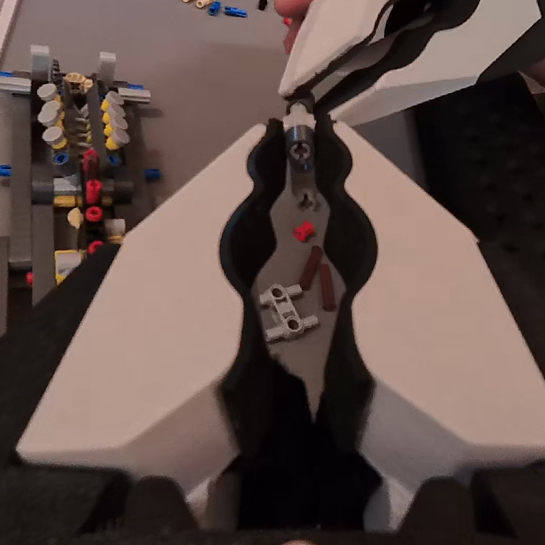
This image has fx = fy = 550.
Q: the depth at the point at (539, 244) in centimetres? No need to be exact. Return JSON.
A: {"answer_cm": 28}
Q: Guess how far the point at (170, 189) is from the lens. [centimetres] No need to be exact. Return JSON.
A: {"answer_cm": 27}
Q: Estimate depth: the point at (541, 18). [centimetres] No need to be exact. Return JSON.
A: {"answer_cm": 18}
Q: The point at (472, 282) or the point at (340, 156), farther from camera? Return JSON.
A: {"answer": "point at (340, 156)"}
